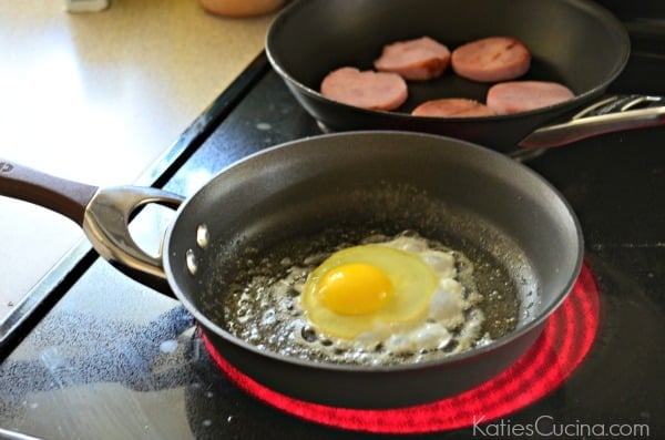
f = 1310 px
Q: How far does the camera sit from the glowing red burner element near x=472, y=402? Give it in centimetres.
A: 64.1
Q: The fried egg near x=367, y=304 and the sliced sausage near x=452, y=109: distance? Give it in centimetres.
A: 20.0
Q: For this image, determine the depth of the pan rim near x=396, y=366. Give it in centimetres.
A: 58.9
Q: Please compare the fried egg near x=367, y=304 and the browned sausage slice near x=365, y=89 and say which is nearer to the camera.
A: fried egg
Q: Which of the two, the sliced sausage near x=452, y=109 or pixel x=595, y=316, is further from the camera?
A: sliced sausage near x=452, y=109
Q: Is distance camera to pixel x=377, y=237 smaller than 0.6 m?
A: No
